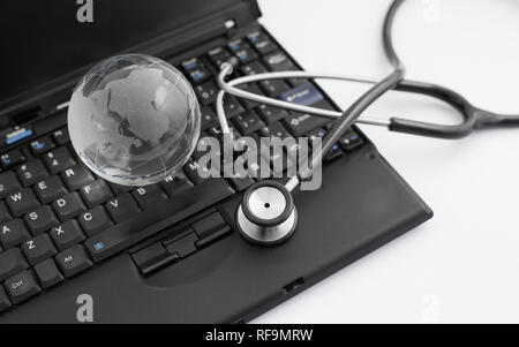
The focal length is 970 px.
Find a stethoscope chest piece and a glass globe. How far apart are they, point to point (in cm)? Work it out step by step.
Stethoscope chest piece: pixel (266, 213), depth ≈ 57.5 cm
Glass globe: pixel (134, 120), depth ≈ 55.8 cm
Gap in the image plane ≈ 9.4 cm
Depth gap = 57.5 - 55.8 = 1.7 cm
Straight-line distance = √(gap in the image plane² + depth gap²) = √(9.4² + 1.7²) = 9.6 cm
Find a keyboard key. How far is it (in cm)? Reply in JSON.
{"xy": [155, 216], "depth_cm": 59.0}
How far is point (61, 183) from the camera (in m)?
0.60
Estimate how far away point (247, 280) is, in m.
0.57
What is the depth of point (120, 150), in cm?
56.5
